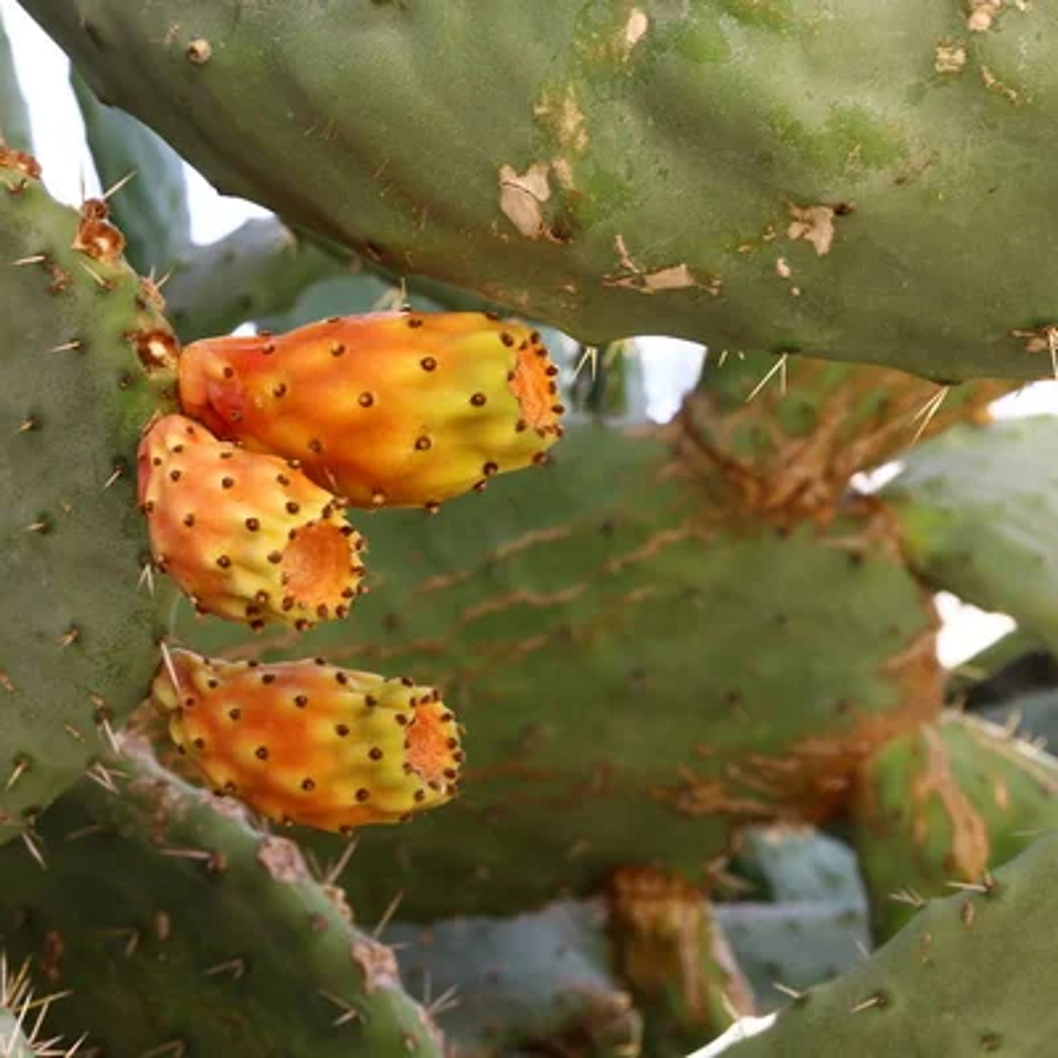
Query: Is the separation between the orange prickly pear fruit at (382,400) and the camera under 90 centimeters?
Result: Yes
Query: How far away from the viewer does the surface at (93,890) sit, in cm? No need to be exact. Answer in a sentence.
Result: The distance from the camera to the surface at (93,890) is 87 centimeters.
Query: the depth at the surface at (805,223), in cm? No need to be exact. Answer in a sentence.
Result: Looking through the camera, the surface at (805,223) is about 59 centimeters away.
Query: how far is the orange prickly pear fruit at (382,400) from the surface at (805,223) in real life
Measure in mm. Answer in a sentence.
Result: distance from the surface at (805,223) to the orange prickly pear fruit at (382,400) is roughly 99 millimeters
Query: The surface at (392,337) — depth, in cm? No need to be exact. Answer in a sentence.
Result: The camera sees the surface at (392,337) at a depth of 64 centimeters.
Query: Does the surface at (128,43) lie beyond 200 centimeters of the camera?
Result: No
